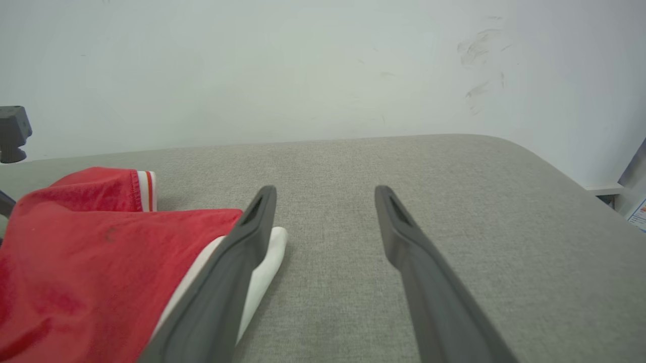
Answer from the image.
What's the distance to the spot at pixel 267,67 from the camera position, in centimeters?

52.4 cm

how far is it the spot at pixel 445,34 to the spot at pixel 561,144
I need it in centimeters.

43.9 cm

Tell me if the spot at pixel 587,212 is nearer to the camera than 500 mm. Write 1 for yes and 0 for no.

1

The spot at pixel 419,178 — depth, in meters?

0.299 m

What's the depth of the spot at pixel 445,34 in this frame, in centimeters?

48.8 cm

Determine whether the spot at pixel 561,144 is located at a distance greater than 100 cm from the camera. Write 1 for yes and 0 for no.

0

